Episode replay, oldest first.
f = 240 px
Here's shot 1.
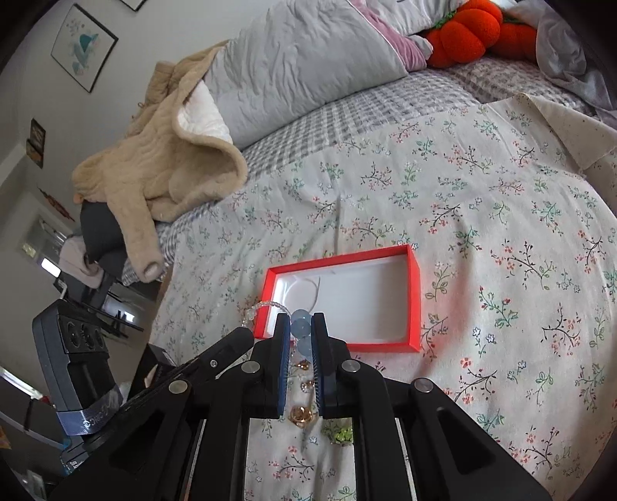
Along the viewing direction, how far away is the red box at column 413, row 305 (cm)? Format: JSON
{"estimate_cm": 18.8}
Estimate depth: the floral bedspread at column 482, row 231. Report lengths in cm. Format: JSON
{"estimate_cm": 21.2}
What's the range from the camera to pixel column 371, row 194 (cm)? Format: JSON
{"estimate_cm": 37.0}
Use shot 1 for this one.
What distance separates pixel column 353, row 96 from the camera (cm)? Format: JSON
{"estimate_cm": 54.9}
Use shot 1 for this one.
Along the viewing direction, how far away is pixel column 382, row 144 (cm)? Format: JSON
{"estimate_cm": 36.1}
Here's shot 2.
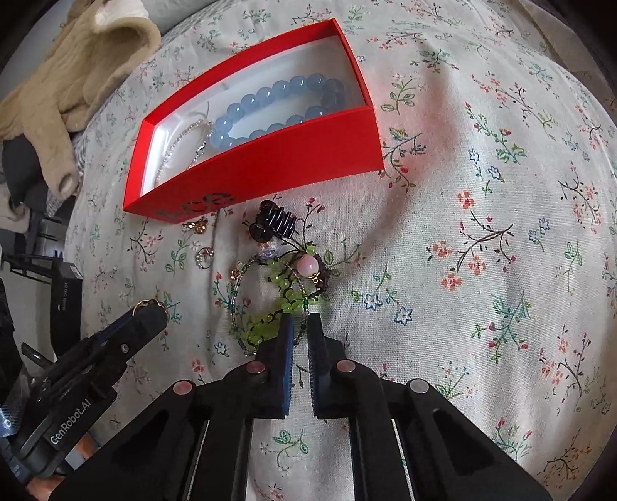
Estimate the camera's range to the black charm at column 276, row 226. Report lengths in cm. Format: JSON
{"estimate_cm": 12.9}
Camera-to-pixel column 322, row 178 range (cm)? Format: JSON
{"estimate_cm": 13.6}
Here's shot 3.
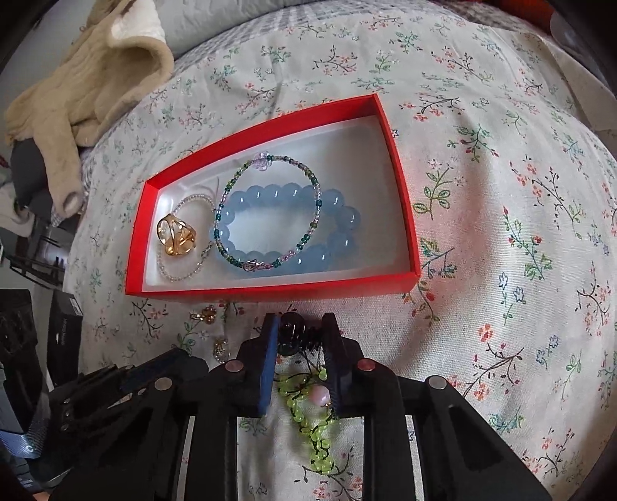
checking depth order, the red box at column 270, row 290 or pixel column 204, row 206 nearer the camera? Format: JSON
{"estimate": "red box at column 270, row 290"}
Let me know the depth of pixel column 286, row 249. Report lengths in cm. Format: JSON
{"estimate_cm": 11.0}
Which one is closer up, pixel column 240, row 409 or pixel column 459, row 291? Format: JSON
{"estimate": "pixel column 240, row 409"}
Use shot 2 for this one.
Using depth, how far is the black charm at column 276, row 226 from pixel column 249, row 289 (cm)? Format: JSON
{"estimate_cm": 4.6}
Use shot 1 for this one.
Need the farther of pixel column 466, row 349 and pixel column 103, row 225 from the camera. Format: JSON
{"estimate": "pixel column 103, row 225"}
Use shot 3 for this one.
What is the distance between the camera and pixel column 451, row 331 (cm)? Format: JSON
{"estimate_cm": 10.2}
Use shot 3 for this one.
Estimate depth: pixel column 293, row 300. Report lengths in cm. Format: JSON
{"estimate_cm": 14.3}
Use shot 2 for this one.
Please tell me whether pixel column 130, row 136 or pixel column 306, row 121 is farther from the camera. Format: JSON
{"estimate": "pixel column 130, row 136"}
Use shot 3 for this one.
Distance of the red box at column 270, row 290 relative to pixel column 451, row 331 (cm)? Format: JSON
{"estimate_cm": 9.5}
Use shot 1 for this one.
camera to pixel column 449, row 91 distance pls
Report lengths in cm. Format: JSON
{"estimate_cm": 33.4}
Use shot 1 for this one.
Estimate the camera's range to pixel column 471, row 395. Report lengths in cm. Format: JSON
{"estimate_cm": 14.9}
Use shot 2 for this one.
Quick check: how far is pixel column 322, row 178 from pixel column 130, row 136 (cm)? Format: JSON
{"estimate_cm": 36.7}
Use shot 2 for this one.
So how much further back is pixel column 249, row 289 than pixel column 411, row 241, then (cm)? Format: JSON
{"estimate_cm": 3.6}
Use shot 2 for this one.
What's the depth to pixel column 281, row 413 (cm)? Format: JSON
{"estimate_cm": 6.3}
